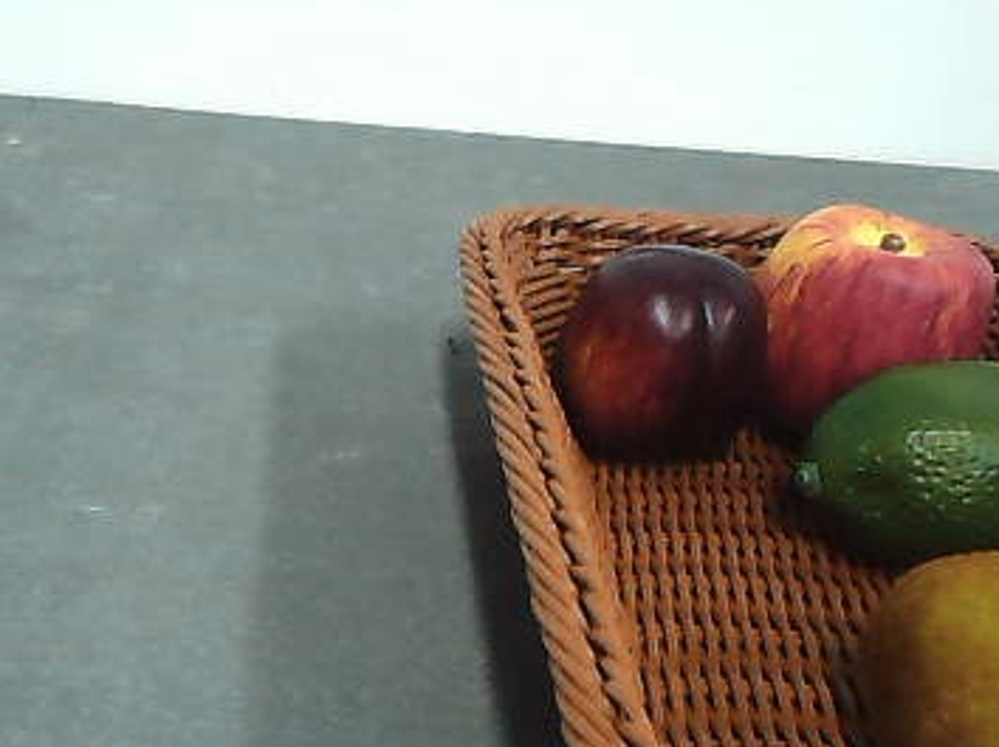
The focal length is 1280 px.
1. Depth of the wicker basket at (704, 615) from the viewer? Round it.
approx. 33 centimeters
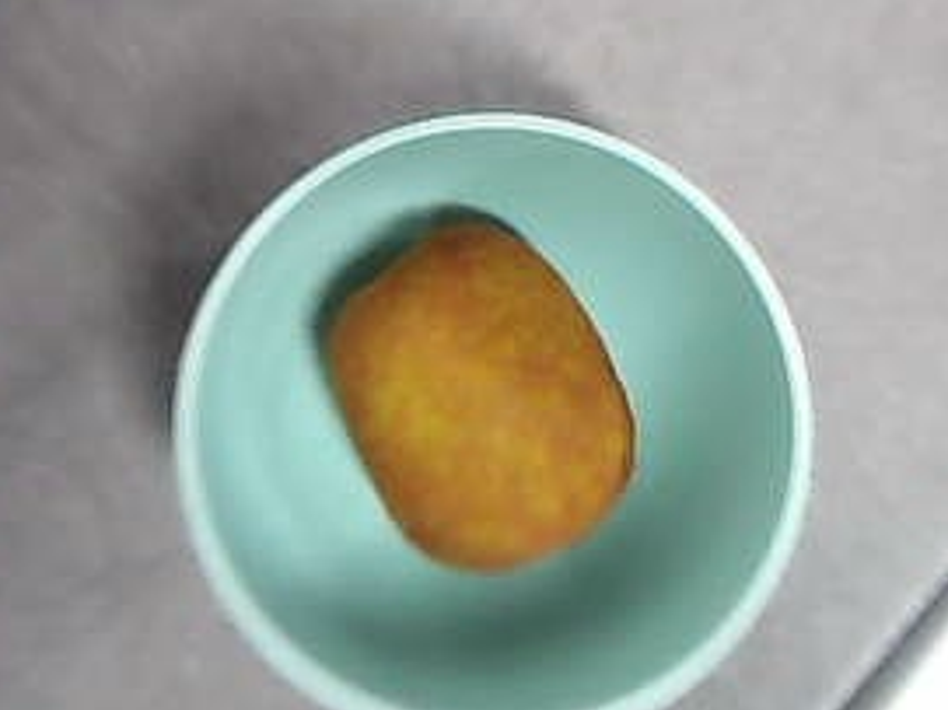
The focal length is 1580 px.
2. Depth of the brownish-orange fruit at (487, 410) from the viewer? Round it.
approx. 31 centimeters
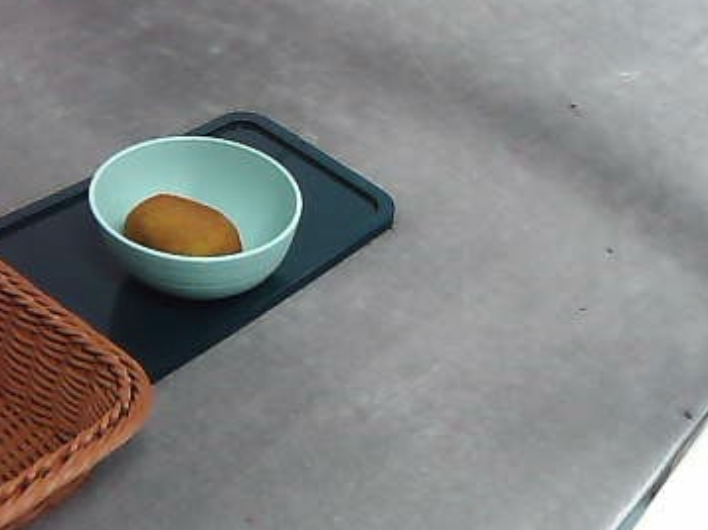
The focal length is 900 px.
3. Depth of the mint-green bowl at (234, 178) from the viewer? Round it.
approx. 59 centimeters
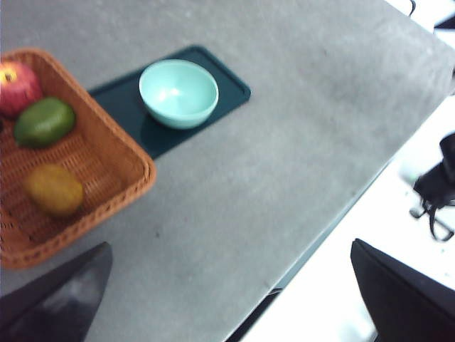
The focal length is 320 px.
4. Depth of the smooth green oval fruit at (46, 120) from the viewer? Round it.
approx. 42 centimeters
